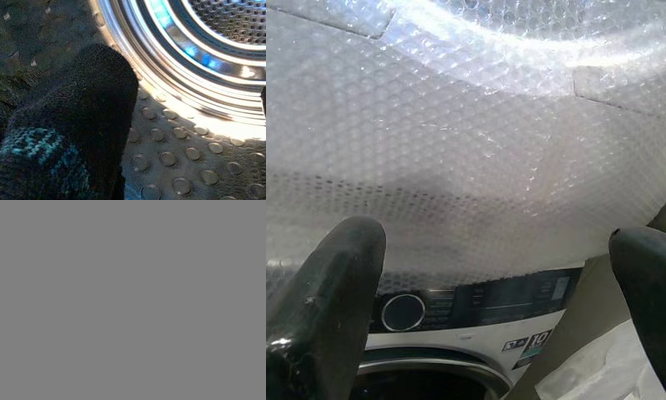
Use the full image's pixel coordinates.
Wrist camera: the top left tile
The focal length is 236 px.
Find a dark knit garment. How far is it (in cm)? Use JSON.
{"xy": [53, 160], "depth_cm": 5.6}
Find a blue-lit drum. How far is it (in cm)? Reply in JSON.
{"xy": [245, 2], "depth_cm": 42.8}
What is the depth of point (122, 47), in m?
0.458
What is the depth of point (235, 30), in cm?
44.7
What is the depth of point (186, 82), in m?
0.452
